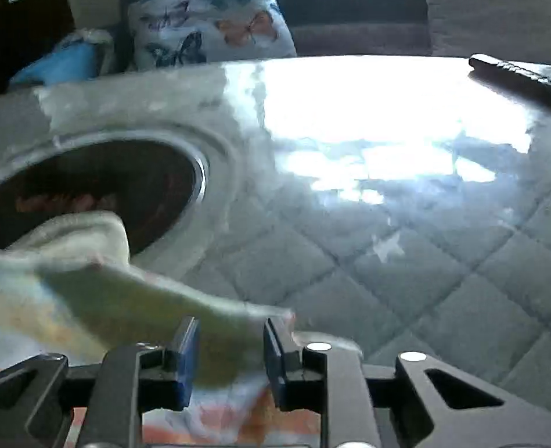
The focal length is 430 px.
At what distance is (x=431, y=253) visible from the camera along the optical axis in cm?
23.4

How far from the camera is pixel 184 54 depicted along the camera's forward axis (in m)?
1.511

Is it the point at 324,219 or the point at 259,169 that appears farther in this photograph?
the point at 259,169

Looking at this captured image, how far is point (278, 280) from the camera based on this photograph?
229 millimetres

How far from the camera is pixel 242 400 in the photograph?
0.158m

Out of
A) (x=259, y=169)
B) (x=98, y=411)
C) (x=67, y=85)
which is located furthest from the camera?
(x=67, y=85)

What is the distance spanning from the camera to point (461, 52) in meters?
1.528

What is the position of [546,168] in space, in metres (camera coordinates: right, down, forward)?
(0.219, -0.044, 0.294)

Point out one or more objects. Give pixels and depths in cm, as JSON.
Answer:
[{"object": "garment", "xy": [8, 321], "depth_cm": 18.4}, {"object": "black remote", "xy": [528, 91], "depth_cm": 41.7}]

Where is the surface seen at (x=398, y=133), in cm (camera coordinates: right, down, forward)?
(10.6, -7.7, 35.5)

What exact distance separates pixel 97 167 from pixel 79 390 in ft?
1.061

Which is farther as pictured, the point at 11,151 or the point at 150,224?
the point at 11,151

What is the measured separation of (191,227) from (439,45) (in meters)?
1.662

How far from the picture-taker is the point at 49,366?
8.1 centimetres

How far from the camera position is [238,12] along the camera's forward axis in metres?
1.535

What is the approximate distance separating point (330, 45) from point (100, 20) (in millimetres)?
1186

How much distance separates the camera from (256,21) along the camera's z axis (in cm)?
154.2

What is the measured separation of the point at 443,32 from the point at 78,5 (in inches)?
70.30
